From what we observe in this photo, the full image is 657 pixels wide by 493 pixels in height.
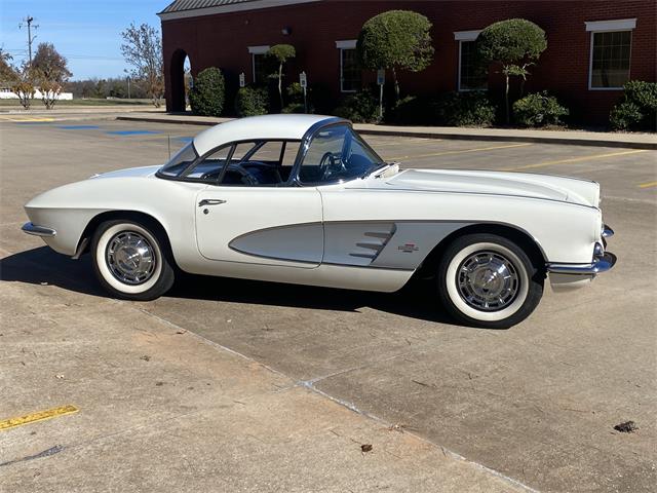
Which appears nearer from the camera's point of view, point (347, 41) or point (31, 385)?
point (31, 385)

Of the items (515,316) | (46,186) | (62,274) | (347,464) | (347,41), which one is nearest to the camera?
(347,464)

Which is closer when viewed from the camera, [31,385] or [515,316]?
[31,385]

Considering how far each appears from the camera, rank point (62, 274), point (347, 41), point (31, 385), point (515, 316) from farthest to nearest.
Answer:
point (347, 41), point (62, 274), point (515, 316), point (31, 385)

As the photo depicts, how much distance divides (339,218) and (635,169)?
1006 centimetres

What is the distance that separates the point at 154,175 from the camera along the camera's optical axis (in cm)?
552

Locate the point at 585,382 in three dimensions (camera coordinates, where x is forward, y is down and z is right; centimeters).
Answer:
(394, 77, 146)

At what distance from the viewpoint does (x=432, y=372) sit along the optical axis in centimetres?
409

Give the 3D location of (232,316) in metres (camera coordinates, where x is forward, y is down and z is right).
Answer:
(5.12, 0.52, -0.71)

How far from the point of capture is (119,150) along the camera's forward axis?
18188 mm

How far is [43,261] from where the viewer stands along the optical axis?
6734 millimetres

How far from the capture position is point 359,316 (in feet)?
16.7

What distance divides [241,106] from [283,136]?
26377 millimetres

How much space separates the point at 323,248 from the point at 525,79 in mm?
19455

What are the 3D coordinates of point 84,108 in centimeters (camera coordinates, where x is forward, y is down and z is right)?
(4781, -950, -1677)

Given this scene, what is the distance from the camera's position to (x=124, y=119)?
33438mm

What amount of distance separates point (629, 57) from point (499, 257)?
736 inches

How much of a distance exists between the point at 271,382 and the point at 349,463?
0.98m

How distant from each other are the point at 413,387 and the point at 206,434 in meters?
1.19

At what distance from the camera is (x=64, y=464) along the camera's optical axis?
307 centimetres

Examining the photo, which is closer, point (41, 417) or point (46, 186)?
point (41, 417)

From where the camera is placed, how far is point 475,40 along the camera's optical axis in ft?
77.6

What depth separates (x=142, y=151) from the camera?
17672mm
